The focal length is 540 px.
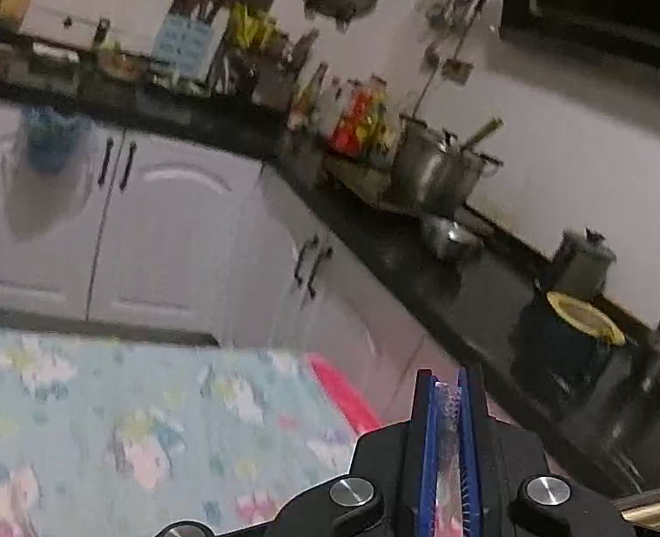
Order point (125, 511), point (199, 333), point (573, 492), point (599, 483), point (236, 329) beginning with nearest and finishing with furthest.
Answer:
point (573, 492) → point (125, 511) → point (599, 483) → point (236, 329) → point (199, 333)

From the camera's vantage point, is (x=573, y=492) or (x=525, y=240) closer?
(x=573, y=492)

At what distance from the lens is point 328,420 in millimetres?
757

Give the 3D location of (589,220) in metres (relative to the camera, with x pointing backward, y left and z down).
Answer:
(-1.218, -0.640, -0.119)

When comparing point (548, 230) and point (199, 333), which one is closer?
point (548, 230)

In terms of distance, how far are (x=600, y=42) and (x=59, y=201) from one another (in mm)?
1455

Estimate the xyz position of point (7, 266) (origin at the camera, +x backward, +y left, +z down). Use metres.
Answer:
(-1.325, 0.926, -0.003)

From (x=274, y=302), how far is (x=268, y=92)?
85.9 centimetres

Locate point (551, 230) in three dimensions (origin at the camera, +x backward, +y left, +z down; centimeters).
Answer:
(-131.5, -57.5, -10.0)

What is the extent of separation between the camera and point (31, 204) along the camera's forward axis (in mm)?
1271

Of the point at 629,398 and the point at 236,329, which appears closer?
the point at 629,398

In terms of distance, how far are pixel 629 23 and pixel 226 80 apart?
1.309m

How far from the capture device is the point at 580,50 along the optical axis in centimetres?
120.0

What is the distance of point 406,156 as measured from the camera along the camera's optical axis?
1.312 meters

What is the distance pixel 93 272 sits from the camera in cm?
145.2

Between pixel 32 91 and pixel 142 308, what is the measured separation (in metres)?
0.714

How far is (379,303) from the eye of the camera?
3.237ft

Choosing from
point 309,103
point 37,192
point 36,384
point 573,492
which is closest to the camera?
point 573,492

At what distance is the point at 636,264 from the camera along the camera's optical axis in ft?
3.579

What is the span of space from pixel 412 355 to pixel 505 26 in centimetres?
109.6

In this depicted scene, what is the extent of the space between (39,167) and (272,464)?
0.984 meters

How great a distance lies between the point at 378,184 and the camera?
1345 mm

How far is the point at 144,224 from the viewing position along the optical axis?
56.73 inches
